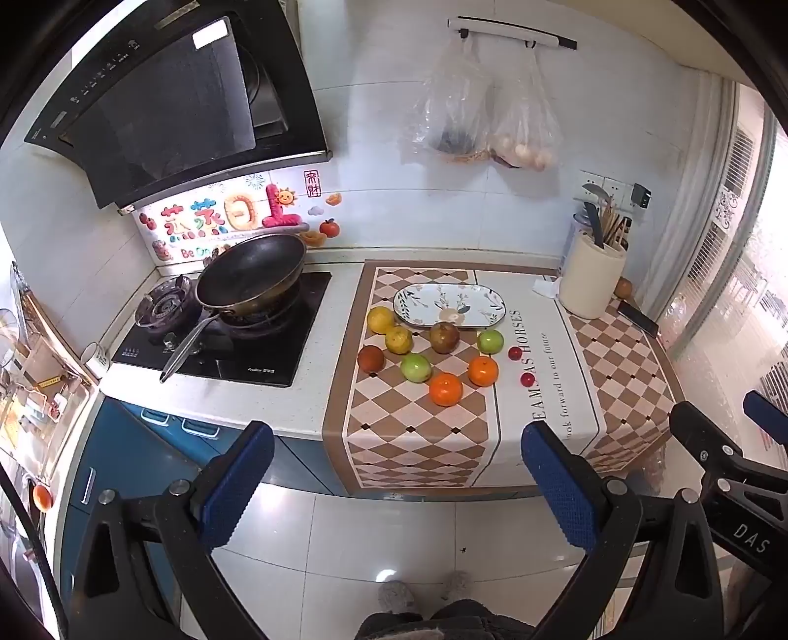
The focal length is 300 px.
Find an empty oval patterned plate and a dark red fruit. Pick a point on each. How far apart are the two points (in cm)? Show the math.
Empty oval patterned plate: pixel (449, 305), depth ≈ 76.2 cm
Dark red fruit: pixel (370, 358), depth ≈ 61.7 cm
Offset across the image ≈ 22.4 cm
Depth offset = 76.2 − 61.7 = 14.5 cm
Total distance = √(offset across the image² + depth offset²) = √(22.4² + 14.5²) = 26.7 cm
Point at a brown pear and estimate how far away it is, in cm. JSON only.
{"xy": [444, 337], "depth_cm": 63.2}
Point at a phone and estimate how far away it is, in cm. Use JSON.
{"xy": [637, 318], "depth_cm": 71.0}
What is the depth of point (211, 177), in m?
0.622
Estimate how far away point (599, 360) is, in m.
0.626
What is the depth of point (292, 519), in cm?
107.0
